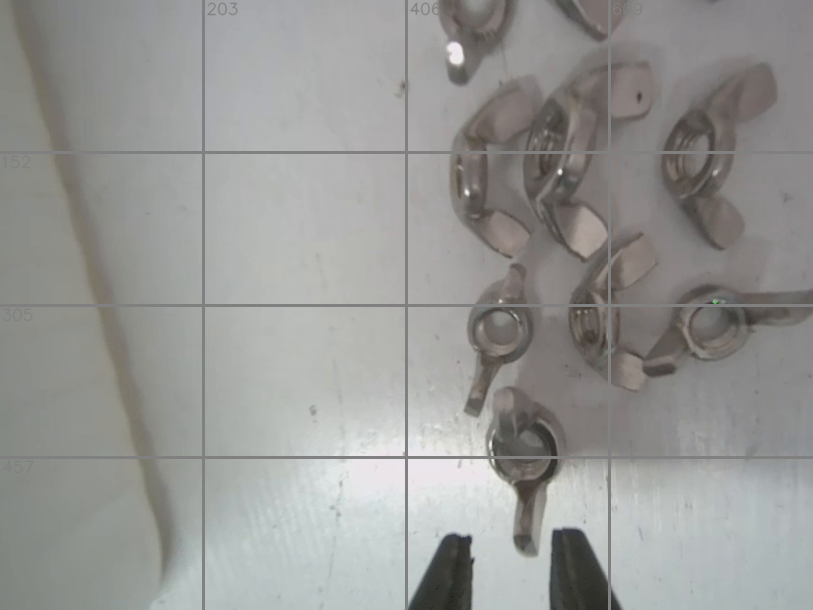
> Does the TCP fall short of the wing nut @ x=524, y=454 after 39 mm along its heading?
No
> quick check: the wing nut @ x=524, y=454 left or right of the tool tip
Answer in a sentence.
The answer is right.
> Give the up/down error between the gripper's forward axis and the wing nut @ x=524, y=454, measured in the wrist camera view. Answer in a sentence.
Moving 3 mm up aligns it.
